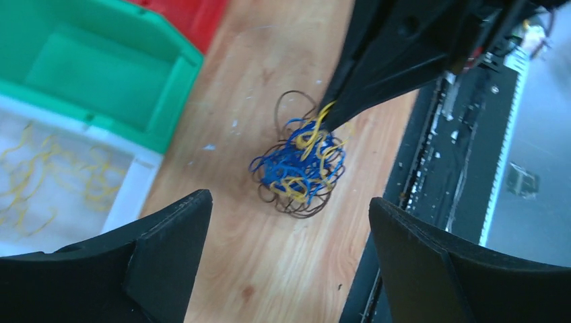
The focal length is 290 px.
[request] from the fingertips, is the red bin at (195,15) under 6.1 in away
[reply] no
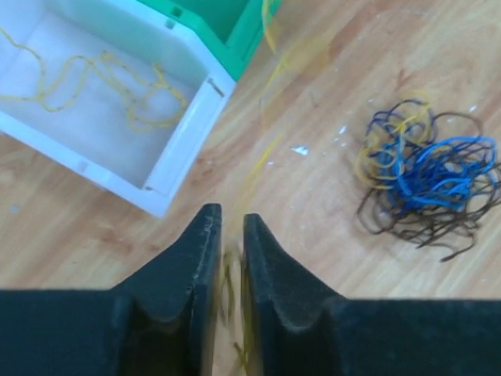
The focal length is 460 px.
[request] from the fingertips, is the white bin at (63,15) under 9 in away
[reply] no
